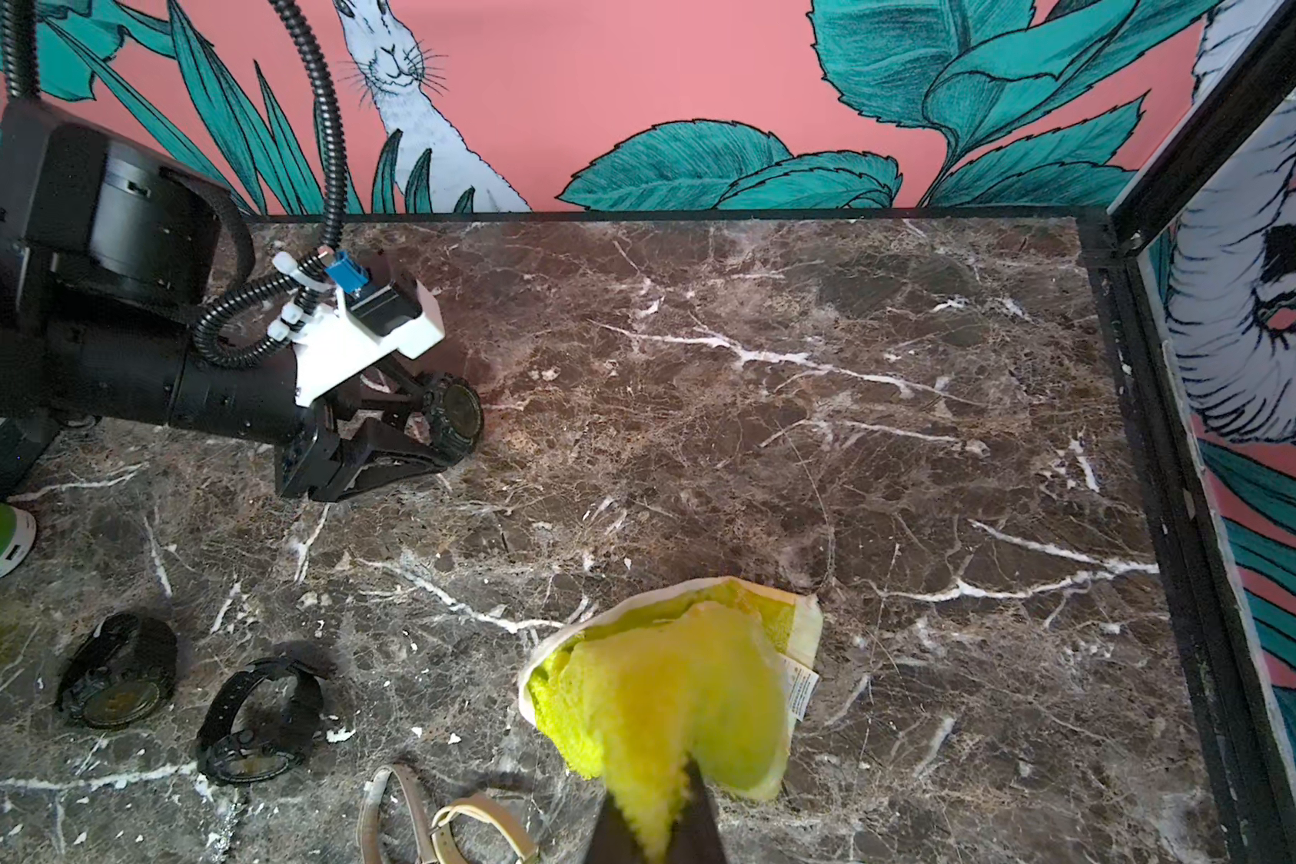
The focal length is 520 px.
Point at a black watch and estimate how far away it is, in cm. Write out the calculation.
Position in the image: (119, 677)
Edge pixels: (85, 640), (155, 710)
Apparent size = √((155 - 85)² + (710 - 640)²) = 99 px
True size ≈ 7.4 cm
Depth = focal length × true size / apparent size = 520 × 7.4 / 99 = 38.9 cm
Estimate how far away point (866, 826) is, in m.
0.312
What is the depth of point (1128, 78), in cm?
38.9
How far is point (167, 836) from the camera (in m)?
0.355
